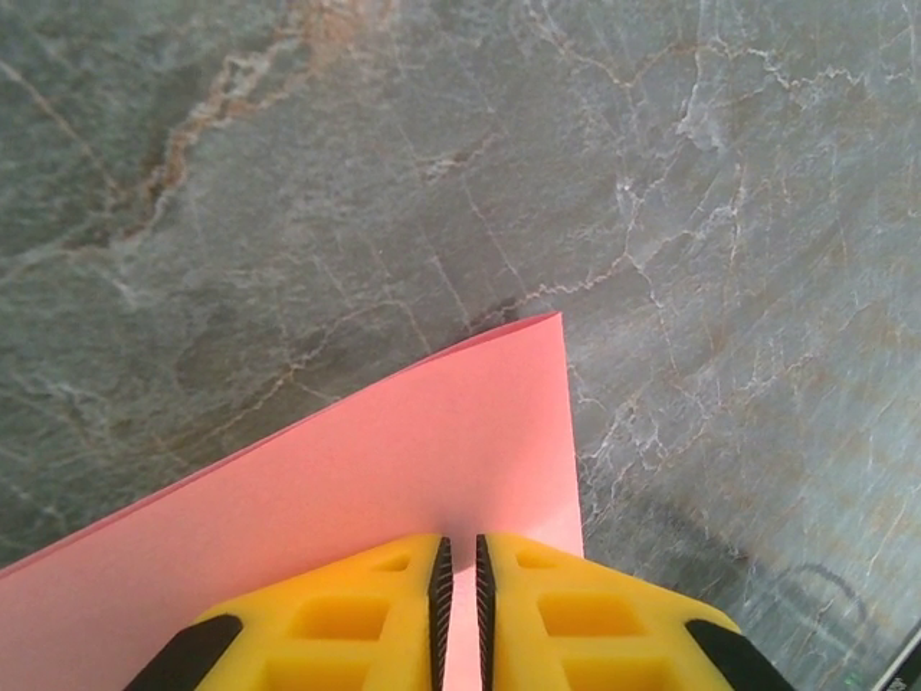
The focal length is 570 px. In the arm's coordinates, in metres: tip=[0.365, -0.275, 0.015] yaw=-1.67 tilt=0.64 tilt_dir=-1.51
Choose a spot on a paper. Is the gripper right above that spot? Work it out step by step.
Paper: at (455, 446)
Where the gripper would land: (460, 556)
Offset right in the image ≈ 0.000 m
Offset up in the image ≈ 0.021 m
Image right, in the arm's axes = (cos(yaw), sin(yaw)) = (cos(-1.67), sin(-1.67)) = (-0.099, -0.995)
Image up, in the arm's axes = (-sin(yaw), cos(yaw)) = (0.995, -0.099)
Move = offset right × image right + offset up × image up = 0.000 × (-0.099, -0.995) + 0.021 × (0.995, -0.099) = (0.021, -0.002) m
Target = tip + move = (0.365, -0.275) + (0.021, -0.002) = (0.386, -0.277) m
Length of the move = √(0.021² + (-0.002)²) = 0.021 m
Lined up (within 0.02 m)? 0.021 ≥ 0.02, so no
